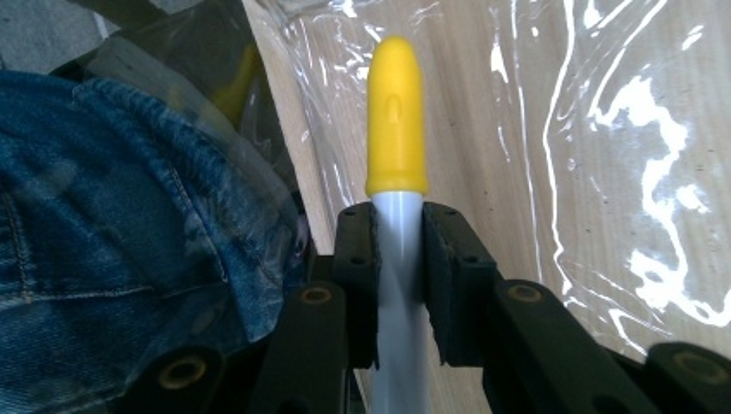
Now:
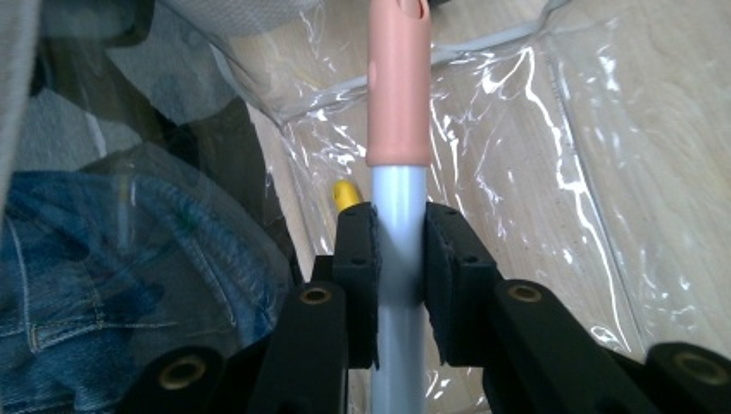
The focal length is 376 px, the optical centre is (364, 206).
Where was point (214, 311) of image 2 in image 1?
[200, 266]
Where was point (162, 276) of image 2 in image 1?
[130, 222]
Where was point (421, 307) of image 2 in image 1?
on the gripper
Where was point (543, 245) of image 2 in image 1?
[648, 229]
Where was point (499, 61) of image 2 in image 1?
out of view
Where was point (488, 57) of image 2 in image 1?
out of view
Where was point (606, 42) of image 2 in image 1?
out of view
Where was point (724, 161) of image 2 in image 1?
out of view
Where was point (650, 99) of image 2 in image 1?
out of view
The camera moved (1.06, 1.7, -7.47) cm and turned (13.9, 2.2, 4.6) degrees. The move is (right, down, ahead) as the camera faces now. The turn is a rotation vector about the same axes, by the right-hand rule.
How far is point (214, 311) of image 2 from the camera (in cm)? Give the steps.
In image 1: (200, 266)
Lens distortion: small
With the camera's turn undone = (200, 266) rotated by (-13.9, -2.2, -4.6) degrees = (179, 383)
Shift in y = 383 - 311 = 72 px
Pixels from centre = 383 - 206 = 177 px
Depth = (focal length × move down - pixels from centre × move ahead) / shift = (376 × 1.7 - 177 × (-7.47)) / 72 = (639.2 - (-1322.19)) / 72 = 1961.39 / 72 = 27.2 cm
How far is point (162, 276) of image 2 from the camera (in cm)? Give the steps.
In image 1: (130, 222)
Lens distortion: small
With the camera's turn undone = (130, 222) rotated by (-13.9, -2.2, -4.6) degrees = (103, 339)
Shift in y = 339 - 276 = 63 px
Pixels from centre = 339 - 206 = 133 px
Depth = (focal length × move down - pixels from centre × move ahead) / shift = (376 × 1.7 - 133 × (-7.47)) / 63 = (639.2 - (-993.51)) / 63 = 1632.71 / 63 = 25.9 cm
